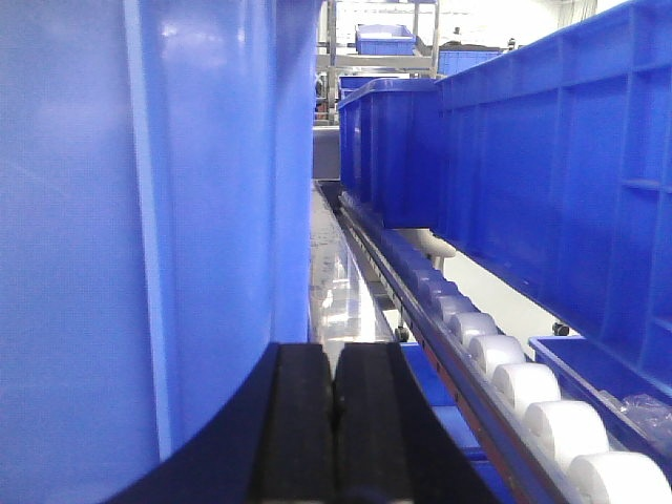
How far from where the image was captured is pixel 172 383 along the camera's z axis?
184 mm

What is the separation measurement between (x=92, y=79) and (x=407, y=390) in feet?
0.400

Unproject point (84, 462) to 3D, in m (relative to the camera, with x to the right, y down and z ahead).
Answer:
(-0.091, 0.089, 0.198)

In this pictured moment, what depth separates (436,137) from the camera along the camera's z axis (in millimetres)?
556

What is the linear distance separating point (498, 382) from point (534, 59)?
20.1 cm

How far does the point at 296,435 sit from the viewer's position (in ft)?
0.258

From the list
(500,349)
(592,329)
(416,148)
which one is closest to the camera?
(592,329)

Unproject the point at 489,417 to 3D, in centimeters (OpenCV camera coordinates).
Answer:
(9.1, 10.5, 29.2)

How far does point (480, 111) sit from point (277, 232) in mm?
304

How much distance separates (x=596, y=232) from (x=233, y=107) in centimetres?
20.7

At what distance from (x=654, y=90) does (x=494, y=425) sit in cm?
18.6

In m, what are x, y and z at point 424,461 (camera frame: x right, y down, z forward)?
(0.014, 0.032, 0.072)

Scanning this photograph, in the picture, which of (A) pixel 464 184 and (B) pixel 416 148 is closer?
(A) pixel 464 184

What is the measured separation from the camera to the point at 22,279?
0.167 metres

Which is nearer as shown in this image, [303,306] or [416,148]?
[303,306]

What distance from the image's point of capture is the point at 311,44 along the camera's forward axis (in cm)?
18.0

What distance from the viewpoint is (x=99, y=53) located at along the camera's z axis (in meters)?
0.147

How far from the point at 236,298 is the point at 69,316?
0.055m

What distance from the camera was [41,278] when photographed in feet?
0.551

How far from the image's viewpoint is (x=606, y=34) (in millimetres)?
255

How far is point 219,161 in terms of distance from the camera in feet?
0.533

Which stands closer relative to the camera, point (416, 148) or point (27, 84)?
point (27, 84)

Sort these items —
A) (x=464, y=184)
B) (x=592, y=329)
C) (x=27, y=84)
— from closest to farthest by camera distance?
(x=27, y=84)
(x=592, y=329)
(x=464, y=184)
